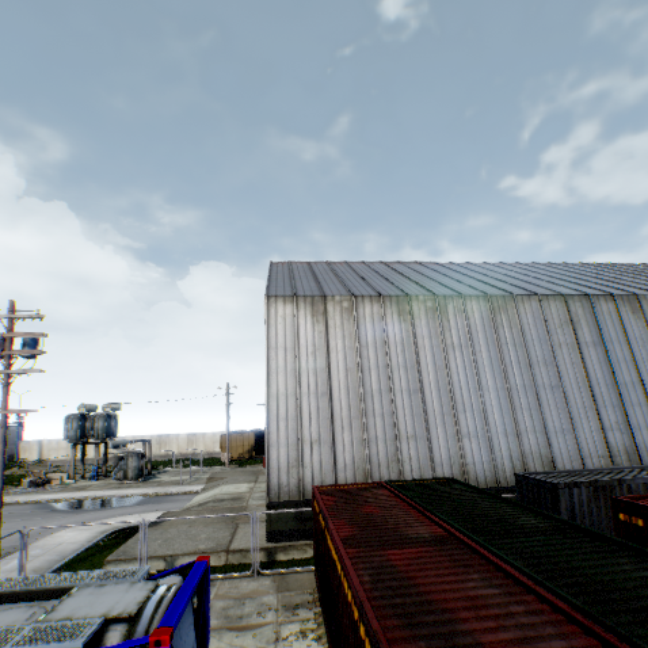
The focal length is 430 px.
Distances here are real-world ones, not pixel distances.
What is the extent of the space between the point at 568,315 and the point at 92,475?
43.2 metres

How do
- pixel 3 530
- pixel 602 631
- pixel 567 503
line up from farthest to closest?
pixel 3 530, pixel 567 503, pixel 602 631

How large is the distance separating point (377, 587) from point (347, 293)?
17.1 meters

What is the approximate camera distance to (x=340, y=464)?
1847cm

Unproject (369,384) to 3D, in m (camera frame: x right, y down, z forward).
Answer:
(2.16, 2.87, 20.12)

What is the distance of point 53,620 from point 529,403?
19958mm

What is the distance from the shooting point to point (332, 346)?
20.8 m

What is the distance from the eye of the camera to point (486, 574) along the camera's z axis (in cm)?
657

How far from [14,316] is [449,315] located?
60.5 ft

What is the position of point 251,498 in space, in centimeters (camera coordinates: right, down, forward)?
(-452, 1100, 2680)

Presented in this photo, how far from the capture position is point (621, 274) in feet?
98.6

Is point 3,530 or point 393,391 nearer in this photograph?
point 393,391

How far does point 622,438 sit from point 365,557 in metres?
18.3

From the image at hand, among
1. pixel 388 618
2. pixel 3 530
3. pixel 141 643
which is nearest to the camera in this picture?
pixel 141 643

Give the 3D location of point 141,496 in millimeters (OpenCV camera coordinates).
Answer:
(-14001, 13406, 33244)

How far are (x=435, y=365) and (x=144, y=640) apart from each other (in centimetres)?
1762

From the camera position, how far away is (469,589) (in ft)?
20.0

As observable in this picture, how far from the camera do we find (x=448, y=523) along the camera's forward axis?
9.44m

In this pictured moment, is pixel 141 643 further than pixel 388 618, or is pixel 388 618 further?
pixel 388 618

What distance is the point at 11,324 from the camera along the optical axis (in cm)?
1575

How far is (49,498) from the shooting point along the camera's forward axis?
33359 mm

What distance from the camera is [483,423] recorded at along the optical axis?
64.7ft

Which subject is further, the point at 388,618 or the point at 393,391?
the point at 393,391
